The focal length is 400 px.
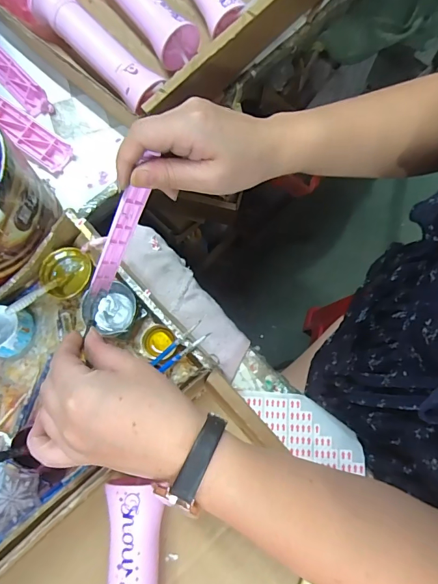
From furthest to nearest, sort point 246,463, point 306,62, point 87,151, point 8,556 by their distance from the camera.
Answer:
point 306,62 > point 87,151 > point 8,556 > point 246,463

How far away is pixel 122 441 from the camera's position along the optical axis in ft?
0.748

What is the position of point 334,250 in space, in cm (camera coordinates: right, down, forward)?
(32.7, -11.7, 113.3)

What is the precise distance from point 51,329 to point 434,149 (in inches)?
14.73

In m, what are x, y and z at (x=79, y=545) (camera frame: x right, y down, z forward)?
(-0.114, 0.208, 0.319)

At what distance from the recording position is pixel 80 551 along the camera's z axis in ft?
1.043

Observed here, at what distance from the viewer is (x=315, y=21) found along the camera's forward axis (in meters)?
0.477

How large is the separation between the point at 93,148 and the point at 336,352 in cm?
37.2

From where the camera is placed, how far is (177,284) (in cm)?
38.5

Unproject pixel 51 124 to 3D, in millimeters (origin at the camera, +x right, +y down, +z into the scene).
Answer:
(-184, -184, 434)

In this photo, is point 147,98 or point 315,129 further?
point 147,98

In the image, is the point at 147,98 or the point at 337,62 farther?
the point at 337,62

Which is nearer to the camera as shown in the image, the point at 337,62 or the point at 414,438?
the point at 414,438

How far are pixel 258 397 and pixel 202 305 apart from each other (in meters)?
0.100

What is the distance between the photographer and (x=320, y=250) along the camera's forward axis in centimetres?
113.8

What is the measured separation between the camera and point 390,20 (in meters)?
0.906

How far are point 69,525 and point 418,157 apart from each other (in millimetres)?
423

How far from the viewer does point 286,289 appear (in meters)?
1.121

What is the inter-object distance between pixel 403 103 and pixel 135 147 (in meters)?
0.221

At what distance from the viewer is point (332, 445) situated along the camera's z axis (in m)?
0.345

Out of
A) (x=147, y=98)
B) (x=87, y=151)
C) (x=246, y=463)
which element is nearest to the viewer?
(x=246, y=463)

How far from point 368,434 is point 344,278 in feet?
2.661

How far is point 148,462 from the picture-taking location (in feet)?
0.758
